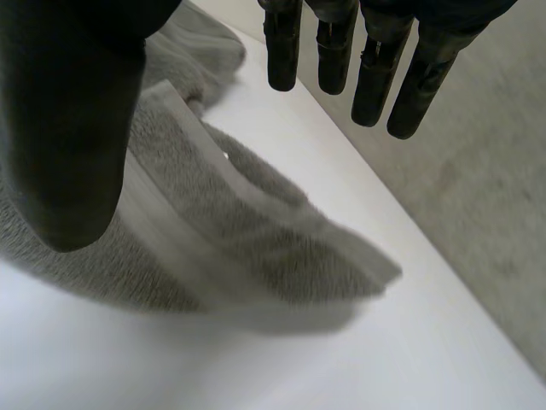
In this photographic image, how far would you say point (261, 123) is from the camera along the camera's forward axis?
53.6cm

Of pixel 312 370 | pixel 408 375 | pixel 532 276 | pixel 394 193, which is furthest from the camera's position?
pixel 394 193

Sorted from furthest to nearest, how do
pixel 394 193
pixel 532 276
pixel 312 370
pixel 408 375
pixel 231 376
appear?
pixel 394 193 > pixel 532 276 > pixel 408 375 > pixel 312 370 > pixel 231 376

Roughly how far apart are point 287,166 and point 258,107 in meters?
0.143

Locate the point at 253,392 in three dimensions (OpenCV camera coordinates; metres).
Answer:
(-0.010, 0.119, 0.210)

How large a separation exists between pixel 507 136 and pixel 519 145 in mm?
25

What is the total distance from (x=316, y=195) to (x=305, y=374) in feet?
0.915

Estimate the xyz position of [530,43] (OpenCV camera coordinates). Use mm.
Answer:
(419, -255, 537)

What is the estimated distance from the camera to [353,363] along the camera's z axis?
10.87 inches

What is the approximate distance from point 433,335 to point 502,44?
0.496 m

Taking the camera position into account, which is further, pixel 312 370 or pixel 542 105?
pixel 542 105

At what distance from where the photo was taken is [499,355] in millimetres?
479

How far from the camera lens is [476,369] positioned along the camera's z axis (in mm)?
406

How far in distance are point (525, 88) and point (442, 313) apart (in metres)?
0.388

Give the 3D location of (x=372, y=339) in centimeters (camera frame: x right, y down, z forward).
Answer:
(9.5, 12.7, 31.1)

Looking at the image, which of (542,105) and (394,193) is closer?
(542,105)

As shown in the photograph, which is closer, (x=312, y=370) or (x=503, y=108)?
(x=312, y=370)

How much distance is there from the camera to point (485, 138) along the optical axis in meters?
0.574

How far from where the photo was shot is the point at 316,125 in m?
0.694

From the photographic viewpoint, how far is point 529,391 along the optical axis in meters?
0.457

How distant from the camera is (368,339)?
0.307 meters

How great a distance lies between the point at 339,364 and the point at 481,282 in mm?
430

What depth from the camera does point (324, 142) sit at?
654 millimetres
